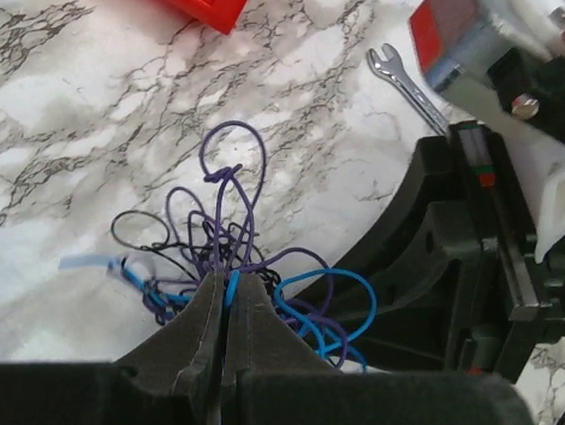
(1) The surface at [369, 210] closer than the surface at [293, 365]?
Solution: No
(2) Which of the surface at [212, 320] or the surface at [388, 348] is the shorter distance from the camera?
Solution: The surface at [212, 320]
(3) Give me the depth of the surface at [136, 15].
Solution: 27.1 cm
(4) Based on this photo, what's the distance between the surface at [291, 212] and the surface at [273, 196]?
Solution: 1.4 cm
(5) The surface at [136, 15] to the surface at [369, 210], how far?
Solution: 18.2 cm
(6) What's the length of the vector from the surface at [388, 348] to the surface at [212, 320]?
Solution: 13.4 cm
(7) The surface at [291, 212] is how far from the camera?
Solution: 27.7 cm
